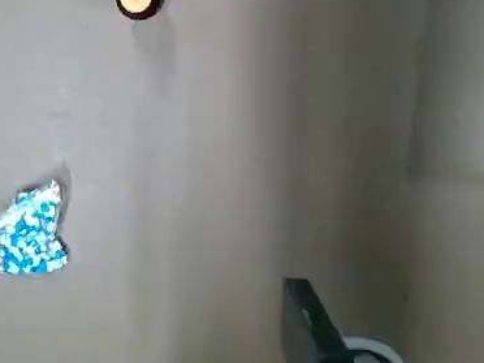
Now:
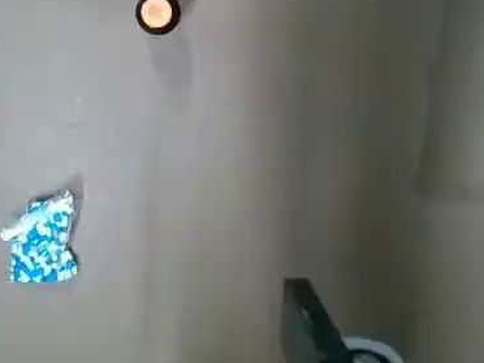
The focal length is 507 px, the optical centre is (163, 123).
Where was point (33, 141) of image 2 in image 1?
[18, 131]
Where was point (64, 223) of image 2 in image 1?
[52, 213]
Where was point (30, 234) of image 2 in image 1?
[18, 225]
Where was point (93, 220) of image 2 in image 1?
[81, 210]
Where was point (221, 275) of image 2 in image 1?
[211, 262]
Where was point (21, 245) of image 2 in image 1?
[9, 236]
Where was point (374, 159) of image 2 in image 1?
[362, 142]
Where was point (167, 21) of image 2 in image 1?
[146, 5]
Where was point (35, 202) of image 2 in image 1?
[22, 192]
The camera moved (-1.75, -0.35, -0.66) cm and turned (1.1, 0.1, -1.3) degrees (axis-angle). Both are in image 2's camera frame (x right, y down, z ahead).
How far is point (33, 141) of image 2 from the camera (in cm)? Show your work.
Match in image 1: (18, 131)
Lens distortion: small
Without the rotation = (18, 131) rotated by (-1.1, -0.1, 1.3) degrees = (17, 137)
Parallax in x = 17 - 33 = -16 px
Pixels from centre = 17 - 163 = -146 px
Depth = (focal length · move right - pixels from centre · move ahead) / parallax = (507 · (-1.75) - (-146) · (-0.66)) / (-16) = (-887.25 - 96.36) / (-16) = -983.61 / (-16) = 61.5 cm
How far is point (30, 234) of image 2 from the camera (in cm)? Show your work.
Match in image 1: (18, 225)
Lens distortion: small
Without the rotation = (18, 225) rotated by (-1.1, -0.1, 1.3) degrees = (14, 232)
Parallax in x = 14 - 30 = -16 px
Pixels from centre = 14 - 163 = -149 px
Depth = (focal length · move right - pixels from centre · move ahead) / parallax = (507 · (-1.75) - (-149) · (-0.66)) / (-16) = (-887.25 - 98.34) / (-16) = -985.59 / (-16) = 61.6 cm
